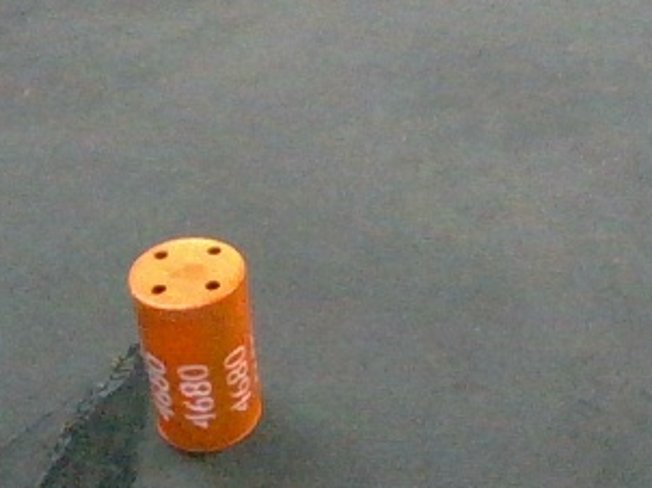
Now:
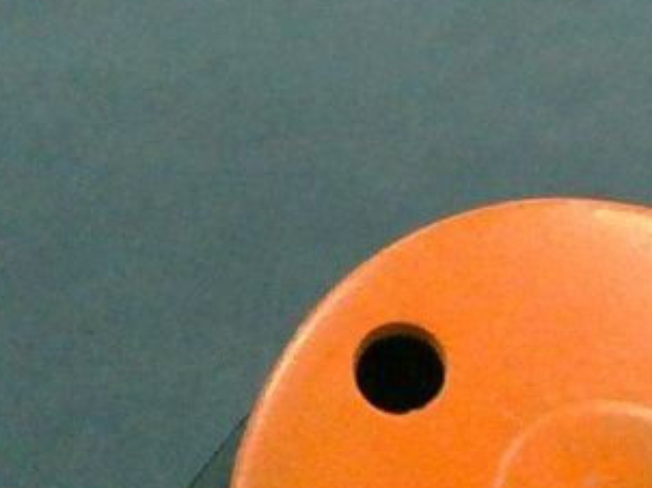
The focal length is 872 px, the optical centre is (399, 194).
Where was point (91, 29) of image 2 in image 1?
[117, 130]
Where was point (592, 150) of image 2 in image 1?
[495, 249]
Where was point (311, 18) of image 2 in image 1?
[294, 140]
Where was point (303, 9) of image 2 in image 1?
[289, 133]
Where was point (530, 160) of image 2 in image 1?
[443, 252]
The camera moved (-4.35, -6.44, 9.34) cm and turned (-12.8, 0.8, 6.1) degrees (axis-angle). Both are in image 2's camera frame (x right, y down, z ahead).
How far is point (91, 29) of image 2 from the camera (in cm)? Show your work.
In image 1: (117, 130)
Lens distortion: small
With the camera's turn undone = (117, 130) rotated by (12.8, -0.8, -6.1) degrees = (76, -40)
Shift in y = -40 - 29 = -69 px
Pixels from centre = -40 - 194 = -234 px
Depth = (focal length * move down - pixels from centre * move ahead) / shift = (872 * (-6.44) - (-234) * 9.34) / (-69) = (-5615.68 - (-2185.56)) / (-69) = -3430.12 / (-69) = 49.7 cm
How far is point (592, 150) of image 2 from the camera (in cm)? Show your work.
In image 1: (495, 249)
Lens distortion: small
With the camera's turn undone = (495, 249) rotated by (12.8, -0.8, -6.1) degrees = (479, 43)
Shift in x = 479 - 592 = -113 px
Pixels from centre = 479 - 399 = 80 px
Depth = (focal length * move right - pixels from centre * move ahead) / shift = (872 * (-4.35) - 80 * 9.34) / (-113) = (-3793.2 - 747.2) / (-113) = -4540.4 / (-113) = 40.2 cm
